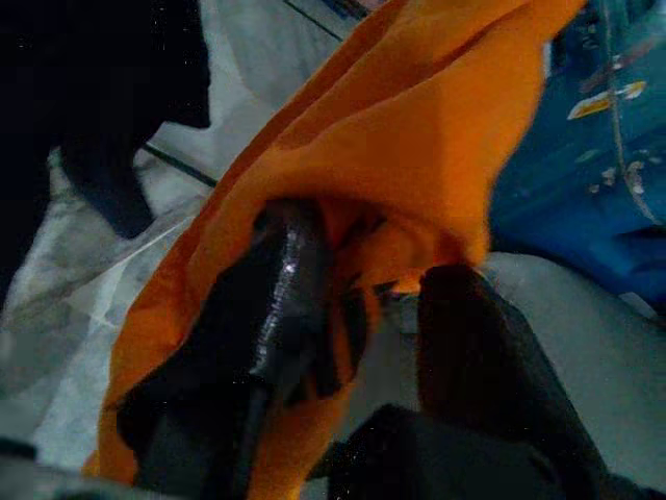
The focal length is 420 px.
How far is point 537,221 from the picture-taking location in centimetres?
38.9

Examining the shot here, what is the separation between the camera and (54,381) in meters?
0.652

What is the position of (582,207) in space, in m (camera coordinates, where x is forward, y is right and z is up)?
(0.350, 0.207, 0.030)

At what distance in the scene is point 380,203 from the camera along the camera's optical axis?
3.20 inches

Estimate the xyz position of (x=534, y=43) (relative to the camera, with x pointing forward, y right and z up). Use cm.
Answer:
(8.9, 4.2, 4.3)

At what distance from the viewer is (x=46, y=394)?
639mm

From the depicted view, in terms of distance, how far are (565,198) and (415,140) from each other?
1.135 feet

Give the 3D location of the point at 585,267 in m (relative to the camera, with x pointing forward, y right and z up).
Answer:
(0.351, 0.210, -0.019)

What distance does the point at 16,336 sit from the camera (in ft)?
2.171

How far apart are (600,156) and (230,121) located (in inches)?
33.88

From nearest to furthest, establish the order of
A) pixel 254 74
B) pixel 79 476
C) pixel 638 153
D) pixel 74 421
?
pixel 79 476 < pixel 638 153 < pixel 74 421 < pixel 254 74

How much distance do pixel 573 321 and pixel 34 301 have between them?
784 mm

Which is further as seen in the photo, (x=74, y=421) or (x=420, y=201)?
(x=74, y=421)

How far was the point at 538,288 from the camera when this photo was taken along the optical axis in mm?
354

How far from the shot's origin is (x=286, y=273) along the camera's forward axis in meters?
0.063

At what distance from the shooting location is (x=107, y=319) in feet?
2.404

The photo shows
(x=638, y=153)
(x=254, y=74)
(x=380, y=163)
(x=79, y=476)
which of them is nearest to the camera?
(x=79, y=476)

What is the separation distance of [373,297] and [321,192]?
25mm

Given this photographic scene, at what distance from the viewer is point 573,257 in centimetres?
35.7

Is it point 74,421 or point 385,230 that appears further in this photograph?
point 74,421

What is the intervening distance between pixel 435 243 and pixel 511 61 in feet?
0.132

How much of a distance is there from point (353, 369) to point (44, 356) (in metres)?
0.752
